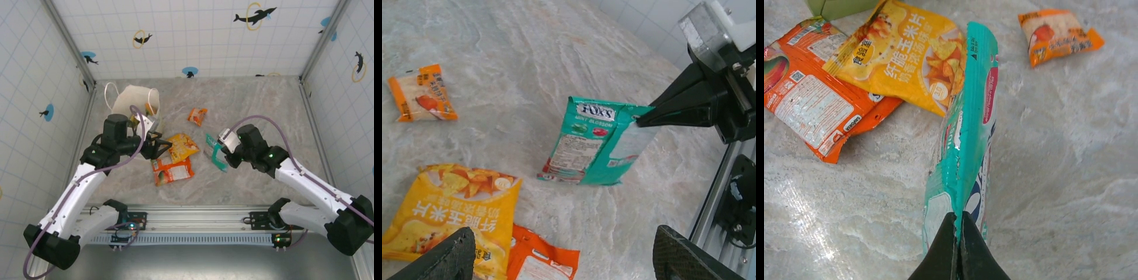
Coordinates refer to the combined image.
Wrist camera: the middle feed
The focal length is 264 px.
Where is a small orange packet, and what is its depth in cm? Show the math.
Location: (423, 94)
Endpoints: (396, 105), (446, 91)
Apparent size = √((446 − 396)² + (105 − 91)²) = 52 px
Physical size ≈ 7.0 cm
Depth = focal length × physical size / apparent size = 264 × 7.0 / 52 = 35.5 cm
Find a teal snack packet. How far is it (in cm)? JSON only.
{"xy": [596, 143], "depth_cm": 30.0}
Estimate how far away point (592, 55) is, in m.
0.587
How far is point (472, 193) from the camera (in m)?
0.315
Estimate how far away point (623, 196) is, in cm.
41.1
